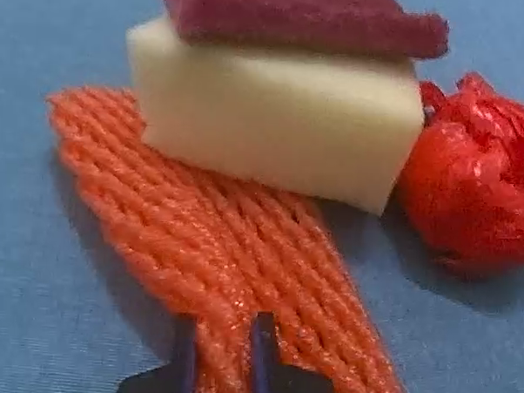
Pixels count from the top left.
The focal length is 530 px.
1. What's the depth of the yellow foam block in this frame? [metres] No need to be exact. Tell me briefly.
From the viewpoint of this photo, the yellow foam block is 0.14 metres away.
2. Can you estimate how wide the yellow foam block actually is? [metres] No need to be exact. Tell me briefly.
The width of the yellow foam block is 0.04 metres.
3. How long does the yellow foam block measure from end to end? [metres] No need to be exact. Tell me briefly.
The real-world length of the yellow foam block comes to approximately 0.08 metres.
